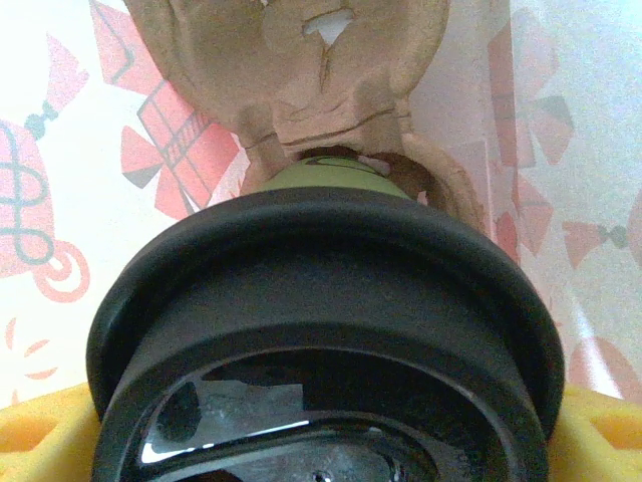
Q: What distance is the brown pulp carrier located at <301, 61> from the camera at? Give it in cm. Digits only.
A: 17.5
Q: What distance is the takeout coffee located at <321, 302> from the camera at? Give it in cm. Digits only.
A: 6.2
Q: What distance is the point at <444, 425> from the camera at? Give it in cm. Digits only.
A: 6.5
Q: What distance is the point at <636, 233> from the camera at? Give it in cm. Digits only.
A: 19.4
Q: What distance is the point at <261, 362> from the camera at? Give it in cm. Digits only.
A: 7.4
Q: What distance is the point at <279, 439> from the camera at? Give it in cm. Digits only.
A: 7.4
